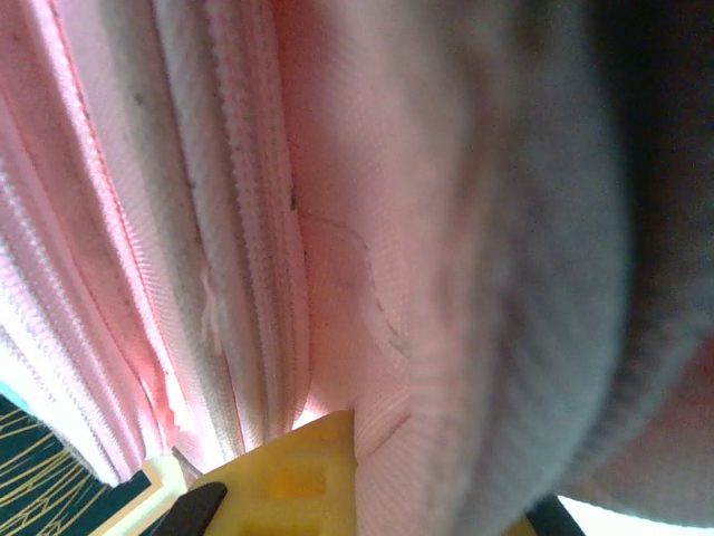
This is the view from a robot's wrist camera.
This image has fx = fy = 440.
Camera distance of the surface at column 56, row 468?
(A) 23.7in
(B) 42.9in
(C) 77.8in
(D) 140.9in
(A) 23.7in
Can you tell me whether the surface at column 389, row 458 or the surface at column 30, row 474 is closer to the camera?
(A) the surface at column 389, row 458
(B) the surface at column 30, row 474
(A) the surface at column 389, row 458
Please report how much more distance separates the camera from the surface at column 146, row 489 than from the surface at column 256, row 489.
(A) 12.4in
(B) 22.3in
(B) 22.3in
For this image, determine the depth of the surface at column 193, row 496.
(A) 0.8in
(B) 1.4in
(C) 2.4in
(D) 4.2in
(C) 2.4in
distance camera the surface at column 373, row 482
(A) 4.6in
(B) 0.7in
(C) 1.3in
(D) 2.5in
(D) 2.5in
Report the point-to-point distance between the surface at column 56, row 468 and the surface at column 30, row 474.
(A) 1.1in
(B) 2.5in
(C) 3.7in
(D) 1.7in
(A) 1.1in
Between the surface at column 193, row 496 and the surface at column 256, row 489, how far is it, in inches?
0.3in
